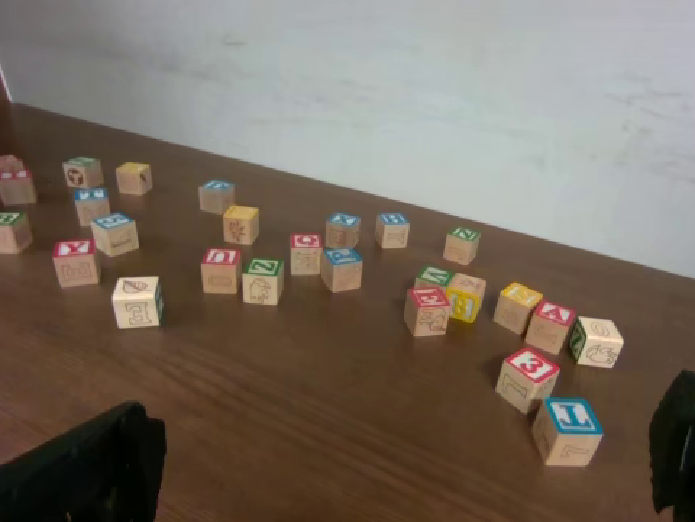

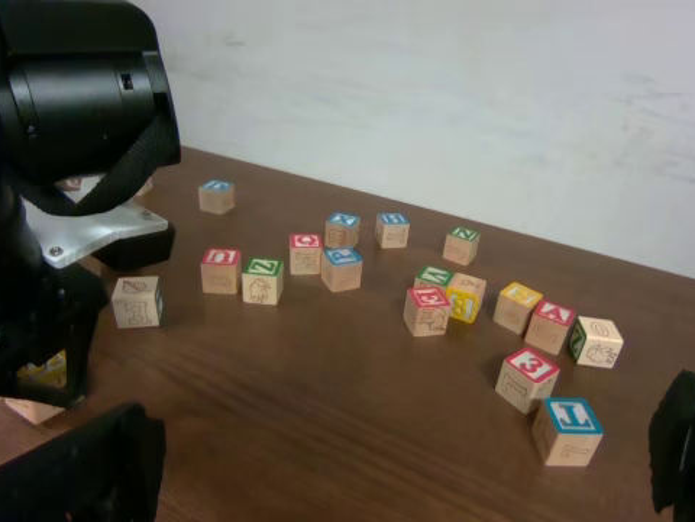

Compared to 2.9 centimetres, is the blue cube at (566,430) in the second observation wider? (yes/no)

yes

